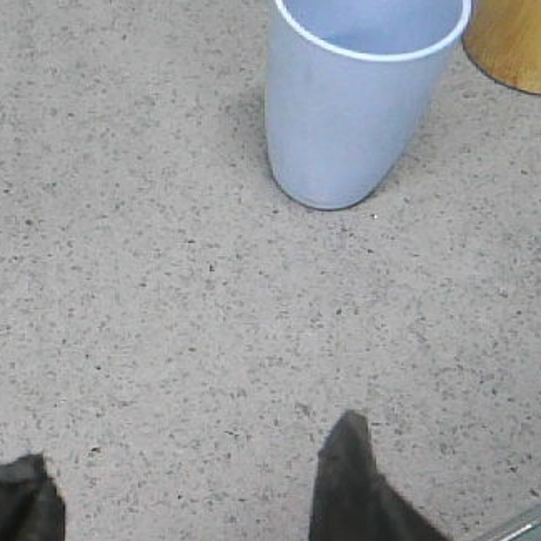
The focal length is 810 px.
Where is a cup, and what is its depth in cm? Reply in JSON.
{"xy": [373, 94], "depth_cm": 31.8}
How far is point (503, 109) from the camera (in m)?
0.440
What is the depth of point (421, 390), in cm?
35.2
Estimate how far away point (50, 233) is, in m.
0.387
